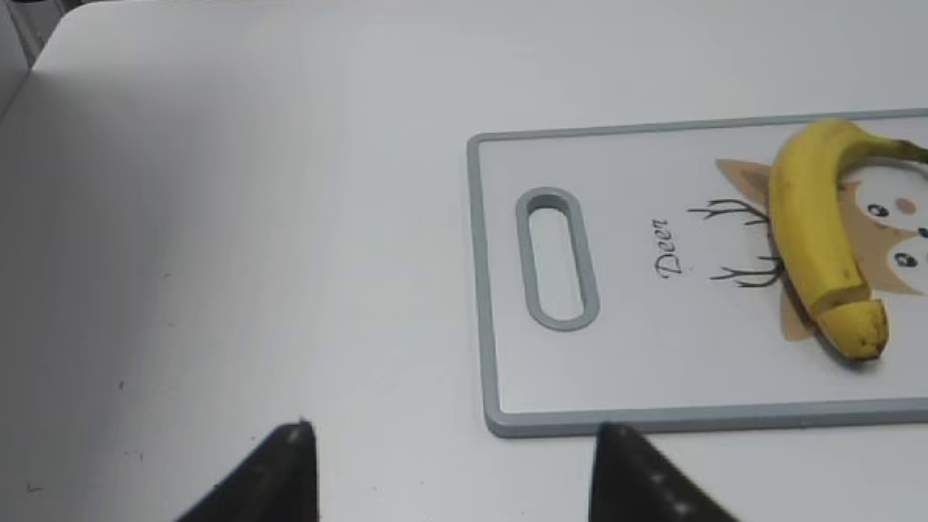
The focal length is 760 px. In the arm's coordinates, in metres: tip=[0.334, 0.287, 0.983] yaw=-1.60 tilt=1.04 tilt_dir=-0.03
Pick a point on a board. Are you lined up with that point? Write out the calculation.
Board: pixel (558, 380)
Where the gripper would land if it went straight down: below the image
Gap right in the image ≈ 0.061 m
Gap up in the image ≈ 0.154 m
Image right, in the arm's axes = (cos(yaw), sin(yaw)) = (cos(-1.60), sin(-1.60)) = (-0.029, -1.000)
Image up, in the arm's axes = (-sin(yaw), cos(yaw)) = (1.000, -0.029)
Move = gap right × image right + gap up × image up = 0.061 × (-0.029, -1.000) + 0.154 × (1.000, -0.029) = (0.152, -0.065) m
Goal = tip + move = (0.334, 0.287) + (0.152, -0.065) = (0.486, 0.222) m
Distance to move = √(0.152² + (-0.065)²) = 0.165 m
Lined up (within 0.02 m)? 0.165 ≥ 0.02, so no
